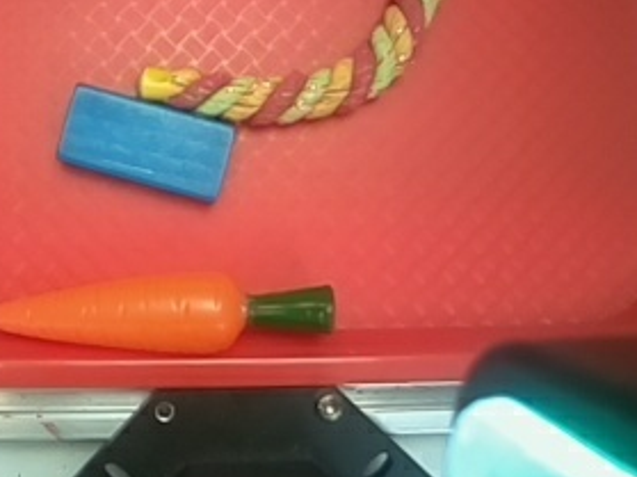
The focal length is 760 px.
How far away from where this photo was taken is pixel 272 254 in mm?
289

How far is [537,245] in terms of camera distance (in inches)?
12.20

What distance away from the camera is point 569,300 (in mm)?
313

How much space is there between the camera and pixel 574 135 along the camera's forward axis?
1.027 ft

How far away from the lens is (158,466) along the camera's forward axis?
26.8 cm

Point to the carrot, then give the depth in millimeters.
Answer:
[154,313], 264 millimeters

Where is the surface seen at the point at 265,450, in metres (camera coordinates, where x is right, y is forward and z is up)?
(-0.018, 0.274, -0.076)

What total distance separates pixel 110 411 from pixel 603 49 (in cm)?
24.1

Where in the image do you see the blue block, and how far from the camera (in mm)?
(144, 142), 268 mm

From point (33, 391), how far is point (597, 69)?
10.02 inches

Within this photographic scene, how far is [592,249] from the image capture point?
314 mm

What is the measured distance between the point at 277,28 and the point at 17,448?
0.189 meters

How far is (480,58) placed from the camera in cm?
30.6

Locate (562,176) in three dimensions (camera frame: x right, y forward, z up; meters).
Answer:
(0.096, 0.312, 0.024)

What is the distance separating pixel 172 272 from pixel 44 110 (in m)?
0.079

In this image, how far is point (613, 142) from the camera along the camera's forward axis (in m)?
0.316
